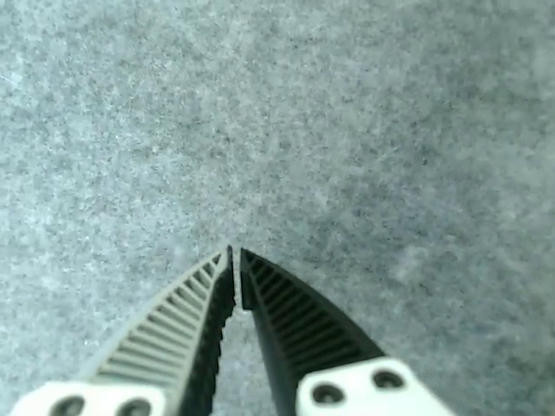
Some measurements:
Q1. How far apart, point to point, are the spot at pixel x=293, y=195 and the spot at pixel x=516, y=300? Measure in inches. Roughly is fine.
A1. 4 inches

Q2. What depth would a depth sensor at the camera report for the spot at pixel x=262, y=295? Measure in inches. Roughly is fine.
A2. 4 inches

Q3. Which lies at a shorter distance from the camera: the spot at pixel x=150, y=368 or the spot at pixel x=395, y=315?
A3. the spot at pixel x=150, y=368

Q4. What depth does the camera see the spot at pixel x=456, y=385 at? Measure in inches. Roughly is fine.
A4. 6 inches

